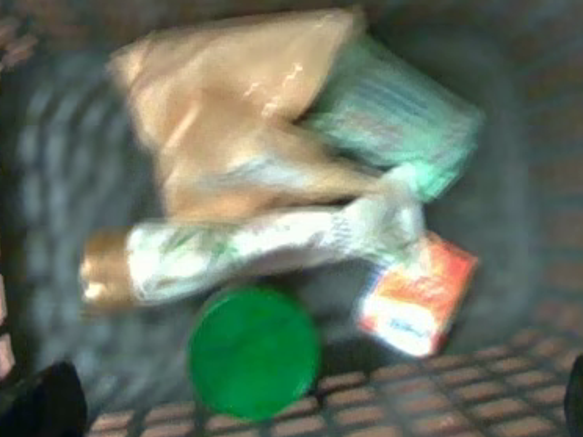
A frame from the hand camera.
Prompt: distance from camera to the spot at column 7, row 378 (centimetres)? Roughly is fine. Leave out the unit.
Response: 31

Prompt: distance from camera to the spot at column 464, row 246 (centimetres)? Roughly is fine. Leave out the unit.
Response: 36

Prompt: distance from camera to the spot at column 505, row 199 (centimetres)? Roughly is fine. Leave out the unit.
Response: 37

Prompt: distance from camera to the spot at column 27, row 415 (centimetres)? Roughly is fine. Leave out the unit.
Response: 8

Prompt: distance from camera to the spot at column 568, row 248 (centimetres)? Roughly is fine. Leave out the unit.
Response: 34

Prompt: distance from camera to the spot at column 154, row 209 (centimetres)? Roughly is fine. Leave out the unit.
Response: 34

